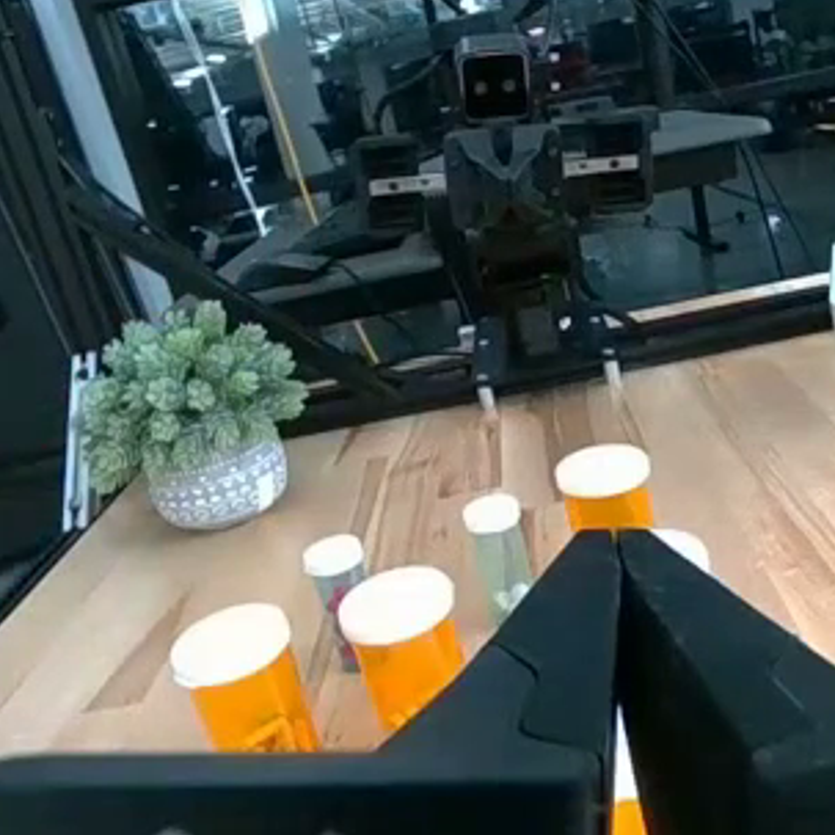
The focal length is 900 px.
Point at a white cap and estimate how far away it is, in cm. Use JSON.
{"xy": [230, 646], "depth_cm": 34.5}
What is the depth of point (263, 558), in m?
0.56
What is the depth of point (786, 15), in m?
3.39
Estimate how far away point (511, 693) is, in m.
0.07
